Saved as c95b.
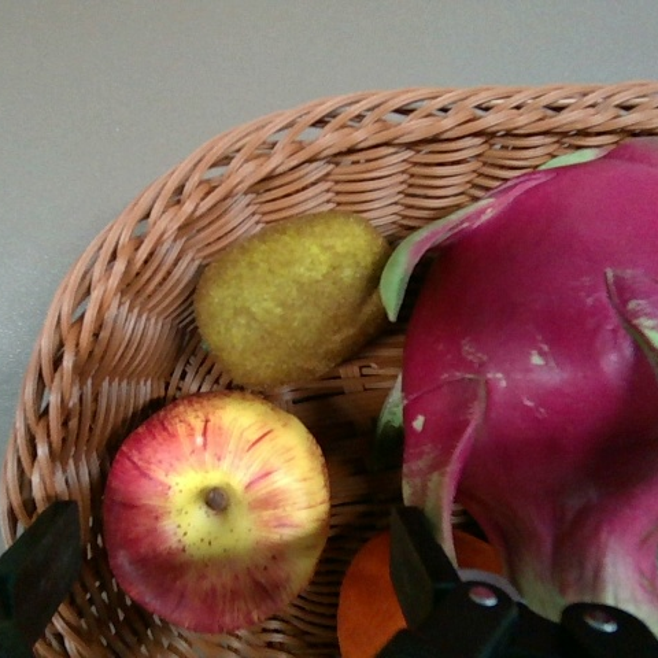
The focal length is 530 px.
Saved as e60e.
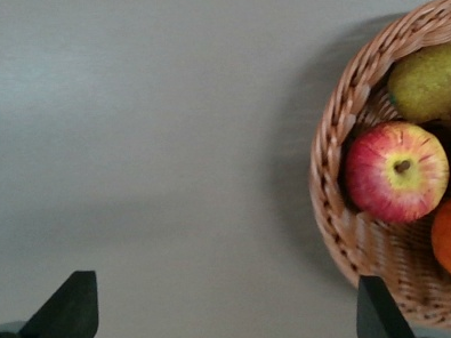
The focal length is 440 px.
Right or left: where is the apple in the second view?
right
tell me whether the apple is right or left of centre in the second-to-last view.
left
